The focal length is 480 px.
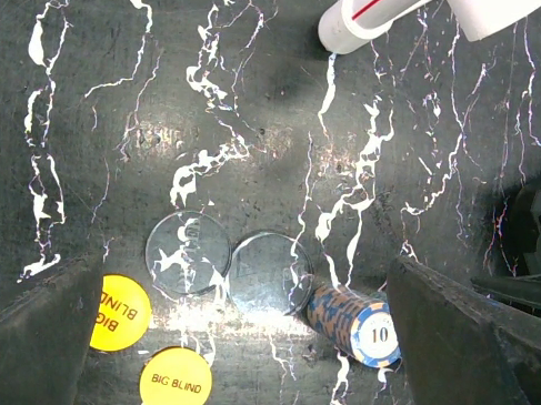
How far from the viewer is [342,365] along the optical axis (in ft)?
1.178

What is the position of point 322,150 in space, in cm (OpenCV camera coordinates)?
(3.8, -3.8, 35.2)

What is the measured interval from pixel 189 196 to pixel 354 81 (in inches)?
5.90

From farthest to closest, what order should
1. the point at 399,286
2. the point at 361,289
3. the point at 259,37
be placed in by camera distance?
the point at 361,289, the point at 259,37, the point at 399,286

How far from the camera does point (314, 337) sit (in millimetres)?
352

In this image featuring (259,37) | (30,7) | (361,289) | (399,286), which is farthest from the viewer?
(361,289)

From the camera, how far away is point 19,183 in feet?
0.949

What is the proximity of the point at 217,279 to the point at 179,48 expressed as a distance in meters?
0.157

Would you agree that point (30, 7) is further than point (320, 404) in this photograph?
No

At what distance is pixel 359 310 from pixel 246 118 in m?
0.148

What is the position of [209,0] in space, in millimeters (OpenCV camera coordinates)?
(-42, -137, 325)

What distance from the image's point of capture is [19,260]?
0.951 ft

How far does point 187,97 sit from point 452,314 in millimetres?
256

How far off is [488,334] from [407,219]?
293mm

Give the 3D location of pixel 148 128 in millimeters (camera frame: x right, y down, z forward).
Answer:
(-81, -49, 313)

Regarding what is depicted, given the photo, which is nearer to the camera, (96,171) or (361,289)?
(96,171)

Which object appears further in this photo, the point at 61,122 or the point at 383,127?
the point at 383,127

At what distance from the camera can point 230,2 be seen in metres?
0.329

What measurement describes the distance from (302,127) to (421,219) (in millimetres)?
120

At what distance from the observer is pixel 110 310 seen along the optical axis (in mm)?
303

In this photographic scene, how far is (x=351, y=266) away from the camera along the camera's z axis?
360 mm

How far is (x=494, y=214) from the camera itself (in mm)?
400

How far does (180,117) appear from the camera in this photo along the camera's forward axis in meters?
0.320
